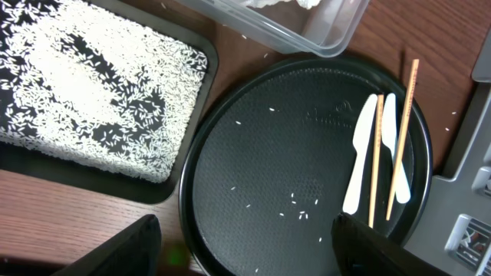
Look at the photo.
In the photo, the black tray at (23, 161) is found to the left of the gripper.
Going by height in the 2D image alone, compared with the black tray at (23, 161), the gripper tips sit lower.
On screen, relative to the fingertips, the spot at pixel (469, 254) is lower.
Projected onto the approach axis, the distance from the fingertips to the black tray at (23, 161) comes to 6 in.
